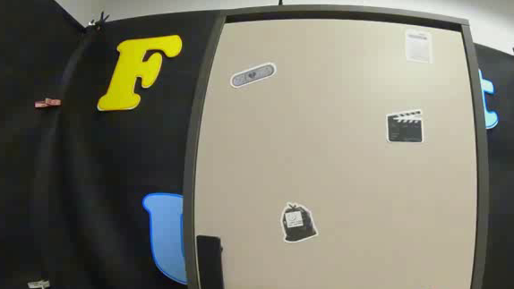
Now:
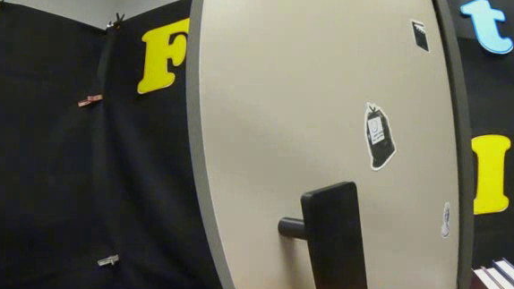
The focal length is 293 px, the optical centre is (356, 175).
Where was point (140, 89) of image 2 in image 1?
[100, 104]
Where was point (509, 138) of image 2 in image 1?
hidden
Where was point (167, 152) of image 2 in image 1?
[117, 181]
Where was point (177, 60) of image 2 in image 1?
[147, 81]
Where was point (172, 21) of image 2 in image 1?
[153, 35]
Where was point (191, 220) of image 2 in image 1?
[131, 260]
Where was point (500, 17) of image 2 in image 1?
[489, 89]
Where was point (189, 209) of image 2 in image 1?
[130, 249]
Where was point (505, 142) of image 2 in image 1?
hidden
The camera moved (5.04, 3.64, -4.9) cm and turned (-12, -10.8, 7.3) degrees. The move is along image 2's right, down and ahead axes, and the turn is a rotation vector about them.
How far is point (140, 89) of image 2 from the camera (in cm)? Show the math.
Same point in image 1: (100, 104)
Lens distortion: too large to triangulate
Estimated depth ≈ 75.2 cm
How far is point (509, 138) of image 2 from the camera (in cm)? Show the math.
Same point in image 1: hidden, so can't triangulate
Estimated depth ≈ 84.6 cm
